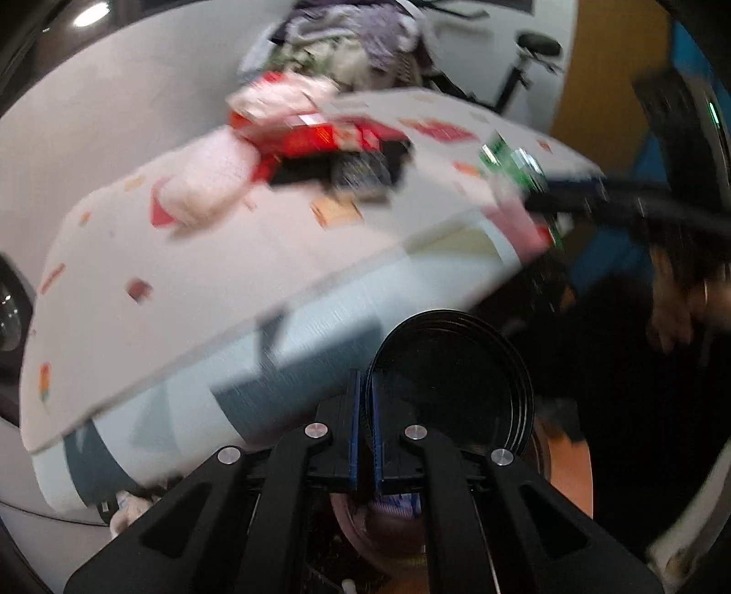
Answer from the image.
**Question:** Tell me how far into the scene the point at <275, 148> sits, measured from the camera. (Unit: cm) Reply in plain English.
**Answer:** Close to 28.2 cm.

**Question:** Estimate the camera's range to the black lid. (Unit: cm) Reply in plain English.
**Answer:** That's 14.2 cm.

